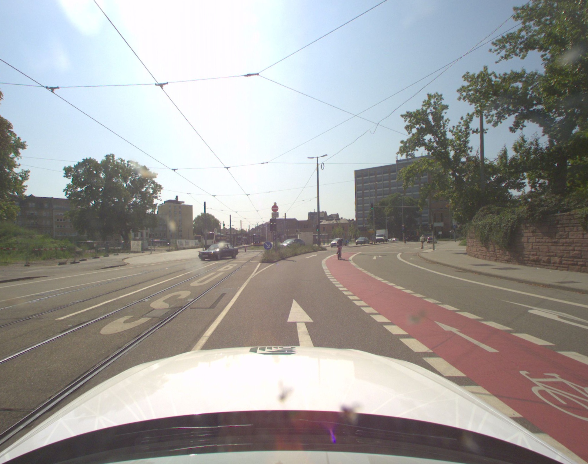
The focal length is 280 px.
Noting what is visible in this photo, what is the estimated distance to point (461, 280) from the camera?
36.6 ft

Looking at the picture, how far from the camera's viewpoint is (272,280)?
10.4m

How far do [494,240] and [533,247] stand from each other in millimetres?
3135

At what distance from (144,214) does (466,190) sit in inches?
2343

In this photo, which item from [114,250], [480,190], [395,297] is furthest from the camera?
[114,250]

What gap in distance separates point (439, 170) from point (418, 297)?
26611 millimetres

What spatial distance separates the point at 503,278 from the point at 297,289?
29.8ft

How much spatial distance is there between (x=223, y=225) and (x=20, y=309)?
123 ft

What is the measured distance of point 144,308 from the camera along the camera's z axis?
5.88 metres

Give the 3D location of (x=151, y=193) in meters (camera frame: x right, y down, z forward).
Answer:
(-36.67, -9.56, 68.68)

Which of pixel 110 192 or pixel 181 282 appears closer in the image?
pixel 181 282

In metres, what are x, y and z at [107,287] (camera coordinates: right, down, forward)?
(-6.34, 1.84, 8.90)

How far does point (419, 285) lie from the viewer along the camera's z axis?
9512mm

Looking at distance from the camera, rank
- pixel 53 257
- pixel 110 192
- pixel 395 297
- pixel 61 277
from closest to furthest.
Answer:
pixel 395 297 < pixel 61 277 < pixel 53 257 < pixel 110 192

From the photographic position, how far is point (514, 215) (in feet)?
51.7

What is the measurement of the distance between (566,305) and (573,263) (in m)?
7.62

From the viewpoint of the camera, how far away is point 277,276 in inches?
463

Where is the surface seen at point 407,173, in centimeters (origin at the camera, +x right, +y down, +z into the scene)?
(1155, -596, 3085)

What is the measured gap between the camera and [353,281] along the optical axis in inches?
401

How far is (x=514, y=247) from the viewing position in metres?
15.9

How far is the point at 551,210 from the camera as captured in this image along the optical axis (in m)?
13.6

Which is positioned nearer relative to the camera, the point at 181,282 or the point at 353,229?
the point at 181,282

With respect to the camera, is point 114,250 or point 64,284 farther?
point 114,250
